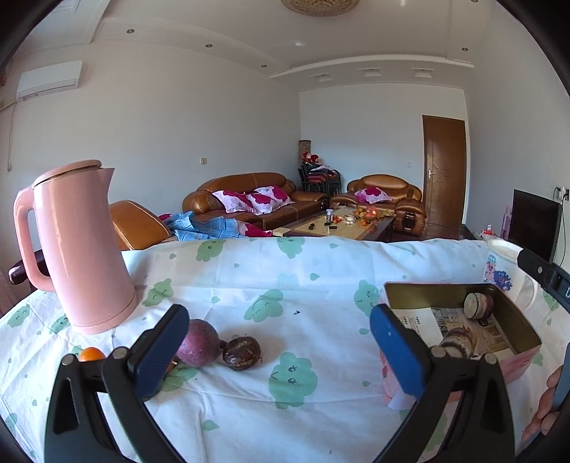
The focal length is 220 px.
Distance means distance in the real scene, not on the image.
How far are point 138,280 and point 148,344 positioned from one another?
32.7 centimetres

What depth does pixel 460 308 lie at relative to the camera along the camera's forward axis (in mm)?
226

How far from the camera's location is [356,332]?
0.758ft

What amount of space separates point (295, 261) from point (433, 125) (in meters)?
4.43

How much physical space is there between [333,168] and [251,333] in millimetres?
4460

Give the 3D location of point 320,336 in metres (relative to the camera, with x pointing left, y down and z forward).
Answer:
(-0.048, 0.105, 0.230)

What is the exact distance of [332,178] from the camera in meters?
3.92

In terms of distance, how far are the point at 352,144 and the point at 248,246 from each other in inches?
169.54

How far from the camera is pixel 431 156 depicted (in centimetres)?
308.1

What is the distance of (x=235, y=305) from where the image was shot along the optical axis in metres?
0.29

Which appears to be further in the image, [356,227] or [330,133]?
[330,133]

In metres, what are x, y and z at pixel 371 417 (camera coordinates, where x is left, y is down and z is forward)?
(-0.077, 0.143, 0.125)

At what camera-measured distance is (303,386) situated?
165 mm

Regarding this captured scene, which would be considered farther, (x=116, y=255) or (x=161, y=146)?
(x=161, y=146)

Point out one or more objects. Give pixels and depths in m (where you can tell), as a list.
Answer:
- purple fruit (198, 343): 0.176 m
- tin (527, 322)
- pink kettle (77, 246)

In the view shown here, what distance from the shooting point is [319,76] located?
3.18 metres

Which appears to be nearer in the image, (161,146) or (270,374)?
(270,374)

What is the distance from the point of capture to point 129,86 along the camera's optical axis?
1.53m
